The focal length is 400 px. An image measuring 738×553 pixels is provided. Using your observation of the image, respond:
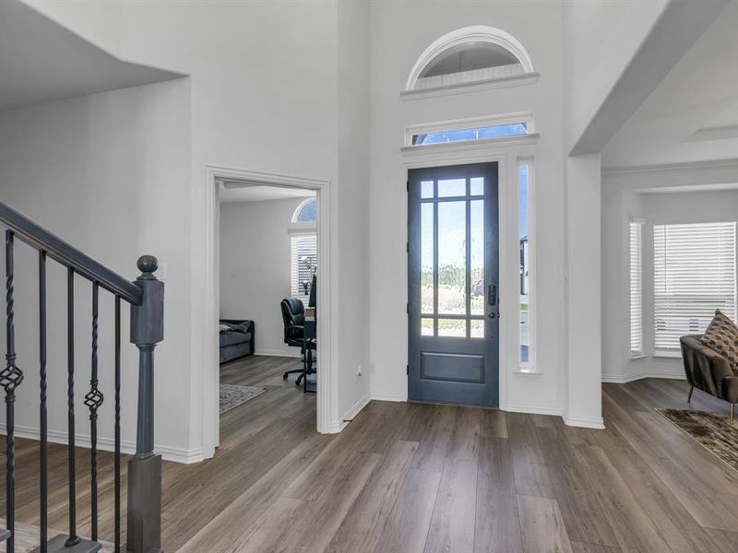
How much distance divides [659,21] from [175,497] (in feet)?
10.8

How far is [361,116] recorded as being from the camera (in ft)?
12.7

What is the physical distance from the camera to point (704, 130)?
143 inches

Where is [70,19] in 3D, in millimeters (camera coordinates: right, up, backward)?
(-1703, 1469, -2334)

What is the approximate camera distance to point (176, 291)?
286 cm

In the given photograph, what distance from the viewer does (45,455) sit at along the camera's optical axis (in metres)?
1.29

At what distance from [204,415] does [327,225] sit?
5.53 feet

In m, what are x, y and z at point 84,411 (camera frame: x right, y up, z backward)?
(-2.17, -1.03, -3.11)

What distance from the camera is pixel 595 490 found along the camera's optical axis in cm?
235

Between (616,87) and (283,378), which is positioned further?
(283,378)

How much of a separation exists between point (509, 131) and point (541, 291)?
156cm

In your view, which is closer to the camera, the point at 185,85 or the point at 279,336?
the point at 185,85

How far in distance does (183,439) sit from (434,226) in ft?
9.16

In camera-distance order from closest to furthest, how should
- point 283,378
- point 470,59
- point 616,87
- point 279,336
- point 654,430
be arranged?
1. point 616,87
2. point 654,430
3. point 470,59
4. point 283,378
5. point 279,336

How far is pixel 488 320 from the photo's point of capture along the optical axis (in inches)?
150

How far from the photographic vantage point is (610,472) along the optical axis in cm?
257

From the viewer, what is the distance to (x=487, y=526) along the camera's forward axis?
2.04 metres

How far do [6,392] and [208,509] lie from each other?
1.49m

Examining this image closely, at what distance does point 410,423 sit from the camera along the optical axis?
3455 millimetres

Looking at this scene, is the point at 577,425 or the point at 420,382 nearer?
the point at 577,425

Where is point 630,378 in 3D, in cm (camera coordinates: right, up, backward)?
(319, -124, -481)

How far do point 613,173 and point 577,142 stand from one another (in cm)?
221

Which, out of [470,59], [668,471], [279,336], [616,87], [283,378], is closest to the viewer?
[616,87]
